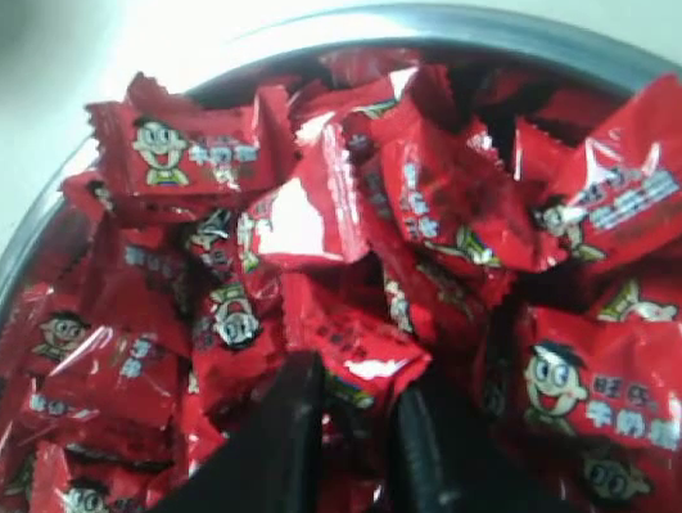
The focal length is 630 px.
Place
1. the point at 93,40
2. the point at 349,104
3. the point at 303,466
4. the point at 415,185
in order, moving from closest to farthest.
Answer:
the point at 303,466 < the point at 415,185 < the point at 349,104 < the point at 93,40

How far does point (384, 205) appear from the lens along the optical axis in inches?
4.51

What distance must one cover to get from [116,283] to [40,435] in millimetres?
61

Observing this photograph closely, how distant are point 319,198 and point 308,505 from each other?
5.5cm

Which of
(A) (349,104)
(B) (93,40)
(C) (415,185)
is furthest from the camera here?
(B) (93,40)

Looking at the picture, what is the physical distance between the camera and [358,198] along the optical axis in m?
0.113

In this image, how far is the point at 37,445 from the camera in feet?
0.564

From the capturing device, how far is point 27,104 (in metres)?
0.236

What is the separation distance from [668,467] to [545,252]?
0.130ft

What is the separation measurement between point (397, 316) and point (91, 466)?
9.8cm

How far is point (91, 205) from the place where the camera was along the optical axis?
0.147m

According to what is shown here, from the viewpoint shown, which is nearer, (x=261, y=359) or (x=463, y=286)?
(x=463, y=286)

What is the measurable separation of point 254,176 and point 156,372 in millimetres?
58

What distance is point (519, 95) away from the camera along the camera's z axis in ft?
0.403

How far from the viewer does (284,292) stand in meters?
0.122

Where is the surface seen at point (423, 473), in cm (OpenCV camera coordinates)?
(1.0, 2.6, 7.9)

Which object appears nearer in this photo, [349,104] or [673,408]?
[673,408]

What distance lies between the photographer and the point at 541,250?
4.15 inches

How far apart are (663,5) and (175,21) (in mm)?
143

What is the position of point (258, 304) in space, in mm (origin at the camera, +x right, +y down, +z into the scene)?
(-18, 10, 138)

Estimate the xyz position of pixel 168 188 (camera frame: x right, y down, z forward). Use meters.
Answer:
(-0.037, -0.015, 0.136)

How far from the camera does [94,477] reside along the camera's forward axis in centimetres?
16.2

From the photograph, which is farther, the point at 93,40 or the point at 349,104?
the point at 93,40
